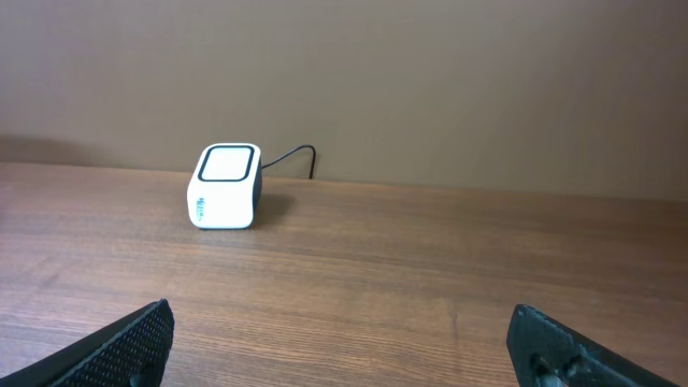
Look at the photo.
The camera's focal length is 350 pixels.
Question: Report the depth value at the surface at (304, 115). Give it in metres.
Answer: 0.600

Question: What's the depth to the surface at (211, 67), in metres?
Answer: 0.585

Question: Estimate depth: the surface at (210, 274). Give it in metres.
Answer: 0.398

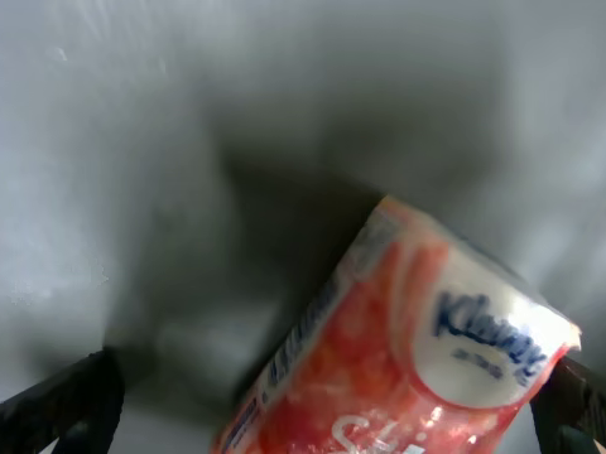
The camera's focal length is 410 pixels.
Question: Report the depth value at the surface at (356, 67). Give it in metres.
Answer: 0.081

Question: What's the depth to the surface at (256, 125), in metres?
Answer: 0.084

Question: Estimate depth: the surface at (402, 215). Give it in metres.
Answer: 0.076

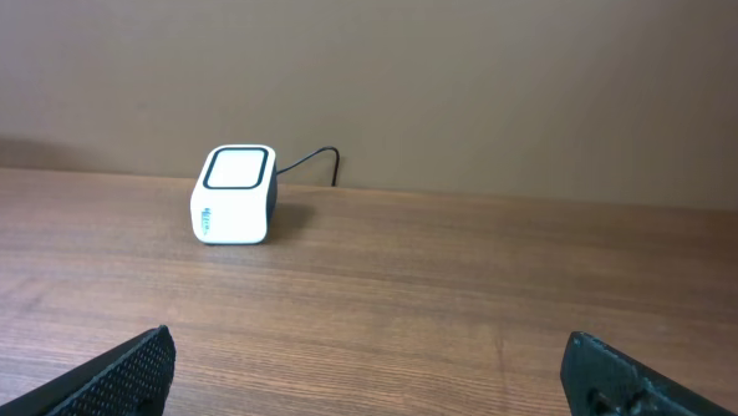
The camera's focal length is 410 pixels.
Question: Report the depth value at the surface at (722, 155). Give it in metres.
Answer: 0.548

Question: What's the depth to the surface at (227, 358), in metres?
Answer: 0.330

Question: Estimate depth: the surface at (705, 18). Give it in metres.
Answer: 0.478

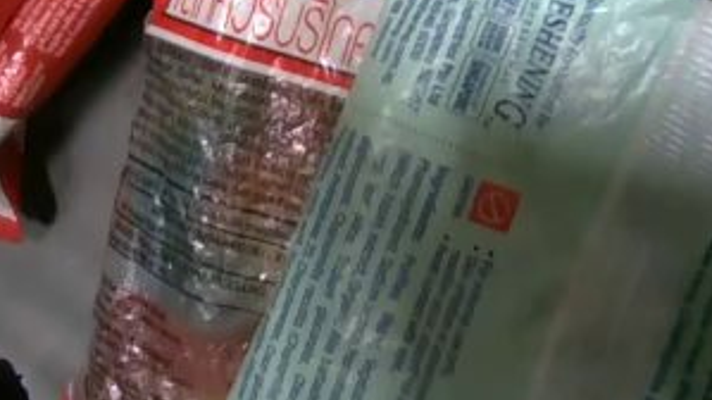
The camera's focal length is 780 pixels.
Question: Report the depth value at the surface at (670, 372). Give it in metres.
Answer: 0.075

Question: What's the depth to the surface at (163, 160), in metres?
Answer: 0.117

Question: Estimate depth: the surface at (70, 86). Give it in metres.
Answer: 0.136

